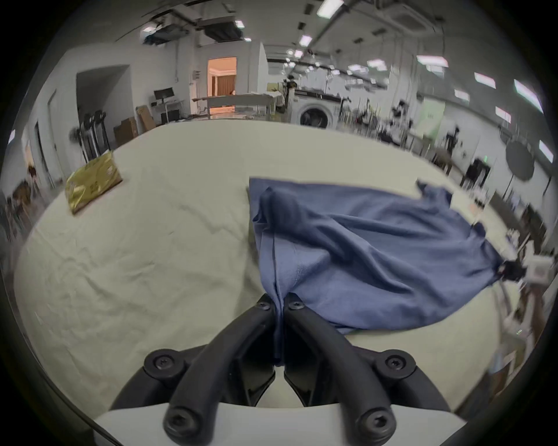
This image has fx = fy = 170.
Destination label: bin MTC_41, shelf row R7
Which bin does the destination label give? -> The label gives bin MTC_41.
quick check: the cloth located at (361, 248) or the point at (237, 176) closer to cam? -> the cloth located at (361, 248)
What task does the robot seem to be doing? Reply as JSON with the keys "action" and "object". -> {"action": "folding or lifting", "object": "blue fabric"}
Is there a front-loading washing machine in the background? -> Yes, a white front-loading washing machine stands in the background.
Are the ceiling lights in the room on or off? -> The ceiling lights are on.
